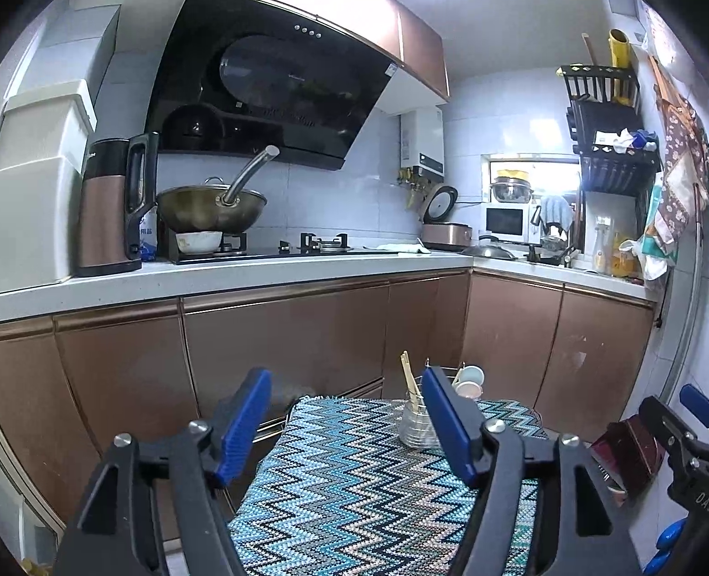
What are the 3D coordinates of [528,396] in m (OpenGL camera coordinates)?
(0.795, -0.482, -1.021)

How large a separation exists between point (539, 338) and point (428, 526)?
0.98 meters

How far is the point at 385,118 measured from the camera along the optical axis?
1.47 m

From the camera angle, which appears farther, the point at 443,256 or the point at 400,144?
the point at 400,144

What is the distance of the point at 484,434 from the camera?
7.8 cm

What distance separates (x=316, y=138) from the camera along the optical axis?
1.05 m

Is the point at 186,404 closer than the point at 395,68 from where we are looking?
Yes

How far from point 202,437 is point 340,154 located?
50.86 inches

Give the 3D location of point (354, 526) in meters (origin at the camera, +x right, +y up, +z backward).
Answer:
(0.003, -0.347, -0.297)

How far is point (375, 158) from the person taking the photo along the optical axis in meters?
1.47

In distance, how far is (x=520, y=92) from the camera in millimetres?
1274

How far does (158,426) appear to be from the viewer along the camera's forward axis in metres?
0.40

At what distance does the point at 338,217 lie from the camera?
4.445ft

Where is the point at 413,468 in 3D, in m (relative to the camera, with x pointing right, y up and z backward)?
(0.110, -0.326, -0.423)

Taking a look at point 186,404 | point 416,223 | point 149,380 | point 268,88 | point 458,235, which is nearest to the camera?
point 149,380

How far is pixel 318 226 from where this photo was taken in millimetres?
1283

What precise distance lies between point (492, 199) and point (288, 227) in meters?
1.29

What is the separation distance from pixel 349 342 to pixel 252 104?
77.0 centimetres

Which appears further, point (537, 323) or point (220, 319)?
point (537, 323)

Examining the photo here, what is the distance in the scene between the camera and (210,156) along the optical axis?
0.88 meters

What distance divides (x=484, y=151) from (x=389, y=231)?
34.93 inches

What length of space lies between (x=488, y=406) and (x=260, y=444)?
0.57 m

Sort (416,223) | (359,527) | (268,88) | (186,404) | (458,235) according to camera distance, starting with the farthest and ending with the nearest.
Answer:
(416,223) > (458,235) > (268,88) > (186,404) > (359,527)
